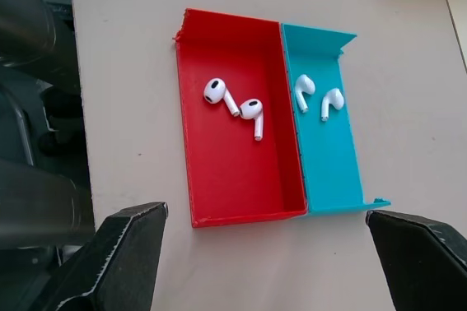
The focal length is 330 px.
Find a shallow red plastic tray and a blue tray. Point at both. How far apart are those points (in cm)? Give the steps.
Shallow red plastic tray: pixel (245, 179), depth ≈ 24.6 cm
Blue tray: pixel (327, 148), depth ≈ 27.7 cm
Gap across the image ≈ 7.5 cm
Depth gap = 27.7 - 24.6 = 3.1 cm
Total distance = √(gap across the image² + depth gap²) = √(7.5² + 3.1²) = 8.1 cm
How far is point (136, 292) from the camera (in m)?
0.074
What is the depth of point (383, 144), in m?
0.302
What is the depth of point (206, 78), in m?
0.253
